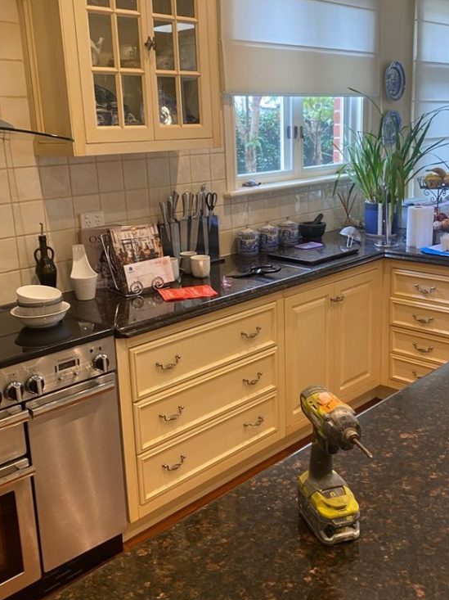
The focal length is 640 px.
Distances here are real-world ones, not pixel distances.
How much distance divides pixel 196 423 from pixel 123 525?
0.46 metres

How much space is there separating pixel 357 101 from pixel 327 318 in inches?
61.3

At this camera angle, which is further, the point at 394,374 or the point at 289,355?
the point at 394,374

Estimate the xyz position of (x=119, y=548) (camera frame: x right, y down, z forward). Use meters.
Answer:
(-0.40, 0.95, 2.47)

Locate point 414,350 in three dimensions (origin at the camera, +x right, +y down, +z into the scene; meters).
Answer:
(1.01, 0.27, 3.37)

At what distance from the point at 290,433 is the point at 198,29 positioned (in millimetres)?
1826

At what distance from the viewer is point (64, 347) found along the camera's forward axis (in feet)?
6.75

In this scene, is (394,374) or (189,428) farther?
(394,374)

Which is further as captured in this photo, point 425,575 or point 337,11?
point 337,11

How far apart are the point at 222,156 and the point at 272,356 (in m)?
1.03

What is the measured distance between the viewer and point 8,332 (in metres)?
2.19

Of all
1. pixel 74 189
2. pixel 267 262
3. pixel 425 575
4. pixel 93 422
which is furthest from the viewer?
pixel 267 262

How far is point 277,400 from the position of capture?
290 cm

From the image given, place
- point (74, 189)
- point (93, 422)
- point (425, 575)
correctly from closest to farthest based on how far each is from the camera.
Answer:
point (425, 575)
point (93, 422)
point (74, 189)

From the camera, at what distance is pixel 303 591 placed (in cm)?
93

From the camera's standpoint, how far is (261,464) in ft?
9.93

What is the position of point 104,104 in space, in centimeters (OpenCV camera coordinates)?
(-44, -71, 236)

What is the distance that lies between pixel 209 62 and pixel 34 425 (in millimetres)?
1572

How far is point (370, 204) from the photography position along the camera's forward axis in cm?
360

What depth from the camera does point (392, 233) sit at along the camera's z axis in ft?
11.8

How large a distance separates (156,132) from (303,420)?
150 cm

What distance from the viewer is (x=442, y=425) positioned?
139 cm

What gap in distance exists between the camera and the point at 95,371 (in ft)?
7.06
